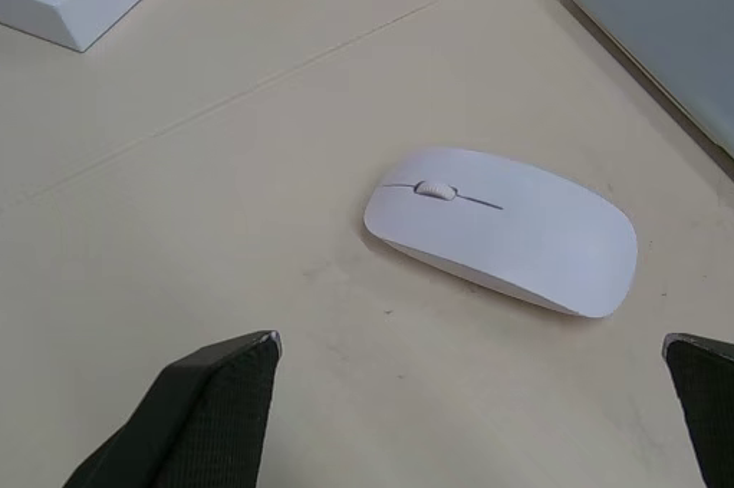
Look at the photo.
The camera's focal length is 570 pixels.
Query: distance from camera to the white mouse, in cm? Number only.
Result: 21.8
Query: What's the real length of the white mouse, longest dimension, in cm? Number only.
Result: 10.7
